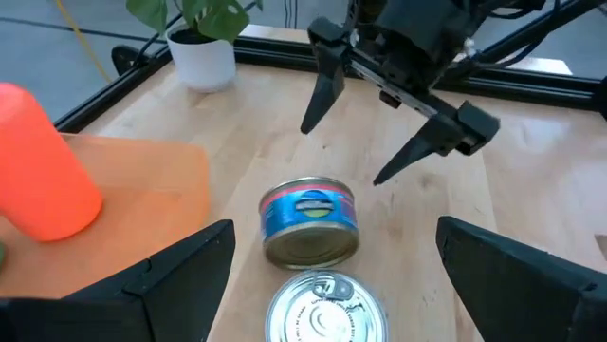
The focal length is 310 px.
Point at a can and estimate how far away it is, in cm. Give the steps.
Pixel: (325, 309)
Endpoints: (269, 306), (381, 306)
Size in the image = 381 - 269 = 112 px
True size: about 8.2 cm
Depth = focal length * true size / size in the image = 310 * 8.2 / 112 = 22.7 cm
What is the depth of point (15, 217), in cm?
26.7
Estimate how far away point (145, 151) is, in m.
0.309
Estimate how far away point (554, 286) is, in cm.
6.1
